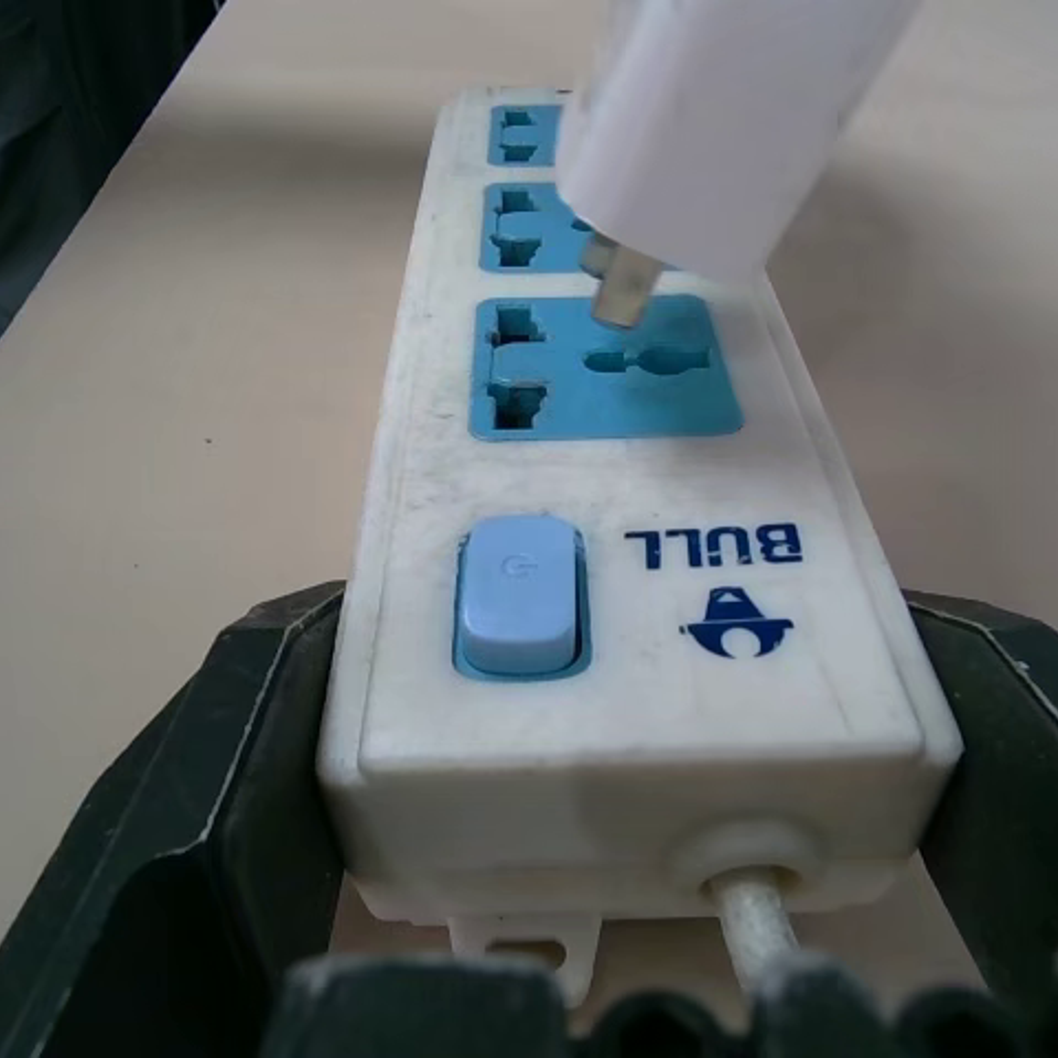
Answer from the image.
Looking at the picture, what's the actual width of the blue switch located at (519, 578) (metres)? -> My estimate is 0.010 metres.
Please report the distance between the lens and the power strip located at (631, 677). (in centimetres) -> About 7.5 centimetres from the camera.
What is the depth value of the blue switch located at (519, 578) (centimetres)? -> The camera is 7.8 centimetres from the blue switch located at (519, 578).
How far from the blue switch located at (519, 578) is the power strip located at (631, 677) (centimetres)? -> My estimate is 1.3 centimetres.
